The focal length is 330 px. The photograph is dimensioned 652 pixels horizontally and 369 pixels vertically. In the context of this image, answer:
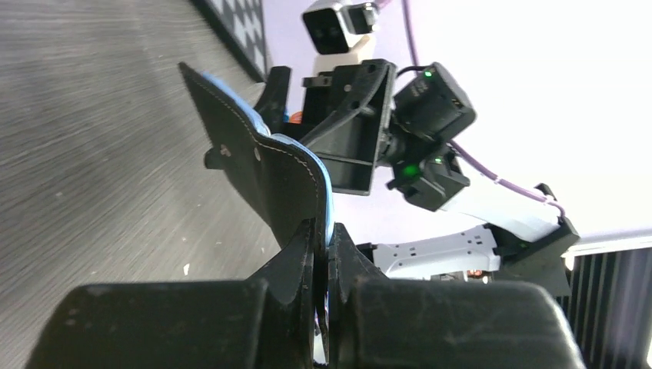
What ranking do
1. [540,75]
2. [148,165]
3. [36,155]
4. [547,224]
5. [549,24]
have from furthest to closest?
1. [540,75]
2. [549,24]
3. [547,224]
4. [148,165]
5. [36,155]

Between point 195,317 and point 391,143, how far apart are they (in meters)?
0.308

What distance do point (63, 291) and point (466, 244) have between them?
0.506 metres

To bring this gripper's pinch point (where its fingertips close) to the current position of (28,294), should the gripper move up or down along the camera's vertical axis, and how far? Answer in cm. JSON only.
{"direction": "down", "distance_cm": 3.9}

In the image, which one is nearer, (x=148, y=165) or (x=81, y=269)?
(x=81, y=269)

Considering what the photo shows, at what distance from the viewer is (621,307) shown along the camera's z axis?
7.098 ft

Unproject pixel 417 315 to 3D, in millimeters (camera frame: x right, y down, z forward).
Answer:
(9, 13, 32)

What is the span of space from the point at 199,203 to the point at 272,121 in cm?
11.9

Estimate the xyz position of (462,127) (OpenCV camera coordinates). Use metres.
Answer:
(0.135, -0.057, 0.327)

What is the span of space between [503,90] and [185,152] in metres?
0.685

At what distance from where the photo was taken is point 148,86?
0.964 ft

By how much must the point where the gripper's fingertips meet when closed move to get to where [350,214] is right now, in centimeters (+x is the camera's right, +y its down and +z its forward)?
(6.9, 6.1, 76.0)

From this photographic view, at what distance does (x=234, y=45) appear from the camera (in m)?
0.477

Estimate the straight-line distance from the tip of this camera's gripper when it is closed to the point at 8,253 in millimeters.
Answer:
158

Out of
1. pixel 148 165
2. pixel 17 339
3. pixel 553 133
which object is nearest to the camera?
pixel 17 339

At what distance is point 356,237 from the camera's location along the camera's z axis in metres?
0.942

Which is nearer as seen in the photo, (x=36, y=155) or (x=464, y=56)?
(x=36, y=155)

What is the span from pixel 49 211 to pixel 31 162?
29 mm

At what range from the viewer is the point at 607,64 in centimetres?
68.9

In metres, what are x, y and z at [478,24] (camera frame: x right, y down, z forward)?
(0.312, -0.328, 0.673)

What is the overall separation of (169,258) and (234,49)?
0.331m

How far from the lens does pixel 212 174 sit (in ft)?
1.243

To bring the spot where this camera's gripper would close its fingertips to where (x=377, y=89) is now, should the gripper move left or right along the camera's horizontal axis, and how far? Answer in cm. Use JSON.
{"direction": "right", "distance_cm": 4.1}

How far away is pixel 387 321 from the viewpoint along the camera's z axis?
3.4 centimetres

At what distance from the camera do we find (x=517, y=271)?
502 mm

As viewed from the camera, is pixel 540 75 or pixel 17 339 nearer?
pixel 17 339

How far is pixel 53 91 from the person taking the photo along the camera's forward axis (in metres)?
0.204
